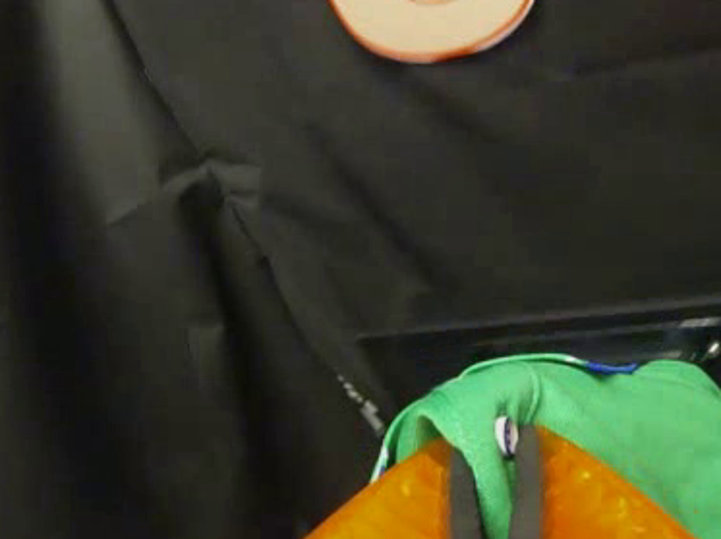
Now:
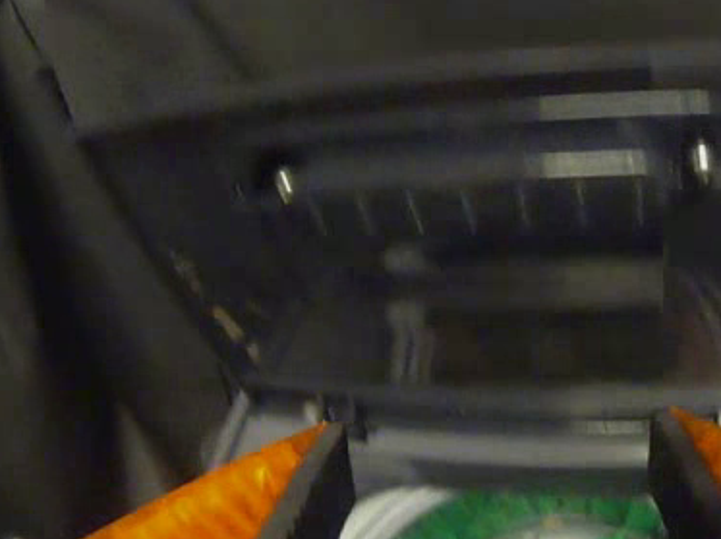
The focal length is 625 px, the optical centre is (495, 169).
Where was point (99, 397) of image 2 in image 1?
[292, 509]
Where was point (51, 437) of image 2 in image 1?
[249, 538]
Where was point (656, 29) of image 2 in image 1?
out of view
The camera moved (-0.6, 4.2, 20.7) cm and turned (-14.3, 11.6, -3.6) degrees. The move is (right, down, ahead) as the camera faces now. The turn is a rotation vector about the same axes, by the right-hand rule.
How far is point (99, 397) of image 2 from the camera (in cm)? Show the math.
Match in image 1: (292, 509)
Lens distortion: too large to triangulate
Depth by eye ≈ 62.5 cm
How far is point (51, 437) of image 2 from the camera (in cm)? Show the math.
Match in image 1: (249, 538)
Lens distortion: too large to triangulate
Depth by eye ≈ 52.8 cm
